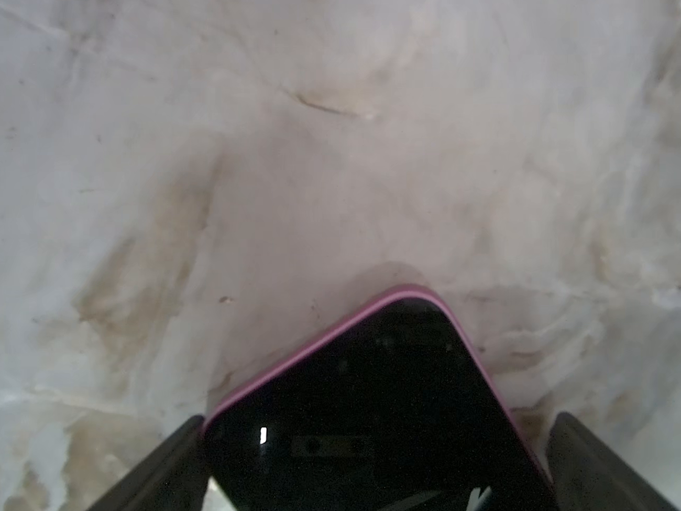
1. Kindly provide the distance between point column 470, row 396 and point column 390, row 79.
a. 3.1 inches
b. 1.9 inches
a
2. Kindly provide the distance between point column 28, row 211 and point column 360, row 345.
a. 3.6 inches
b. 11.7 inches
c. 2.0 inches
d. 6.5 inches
a
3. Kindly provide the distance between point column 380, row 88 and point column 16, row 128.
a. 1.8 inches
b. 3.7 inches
b
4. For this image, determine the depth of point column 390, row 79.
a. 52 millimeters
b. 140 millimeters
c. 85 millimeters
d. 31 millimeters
c
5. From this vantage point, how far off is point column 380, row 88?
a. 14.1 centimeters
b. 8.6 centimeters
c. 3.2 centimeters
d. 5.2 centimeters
b
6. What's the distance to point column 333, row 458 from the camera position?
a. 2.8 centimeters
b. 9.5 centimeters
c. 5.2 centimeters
b
